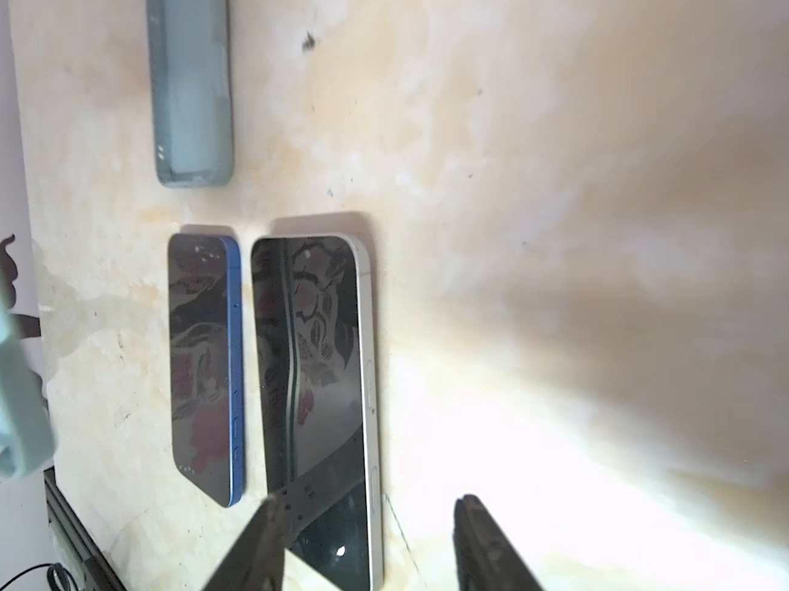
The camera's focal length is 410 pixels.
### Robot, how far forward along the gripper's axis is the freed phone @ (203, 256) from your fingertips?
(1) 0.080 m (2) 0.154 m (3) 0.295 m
2

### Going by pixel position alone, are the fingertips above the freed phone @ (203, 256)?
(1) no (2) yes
1

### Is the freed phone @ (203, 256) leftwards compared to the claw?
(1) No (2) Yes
2

